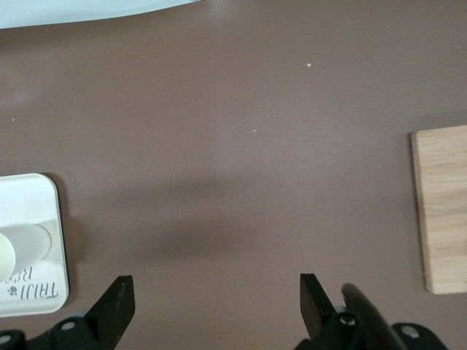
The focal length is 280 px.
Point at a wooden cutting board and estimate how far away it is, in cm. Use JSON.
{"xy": [438, 149], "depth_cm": 40.1}
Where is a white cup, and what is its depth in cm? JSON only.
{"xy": [25, 243], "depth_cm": 39.1}
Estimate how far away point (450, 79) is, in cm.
40.9
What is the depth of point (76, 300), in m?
0.450
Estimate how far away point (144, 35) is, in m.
0.429
